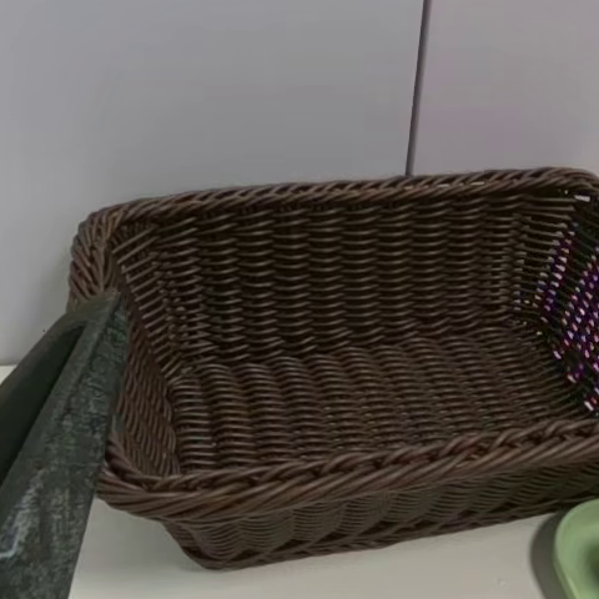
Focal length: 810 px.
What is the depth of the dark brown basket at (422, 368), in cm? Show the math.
Actual span: about 18.8 cm
Opposite edges: (384, 180), (432, 532)
Apparent span = sqrt((432 - 384)^2 + (532 - 180)^2) = 355 px
Distance = focal length * actual span / apparent span = 810 * 18.8 / 355 = 42.9 cm
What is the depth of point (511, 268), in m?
0.49
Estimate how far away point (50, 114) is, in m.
0.38
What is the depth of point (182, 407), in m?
0.43
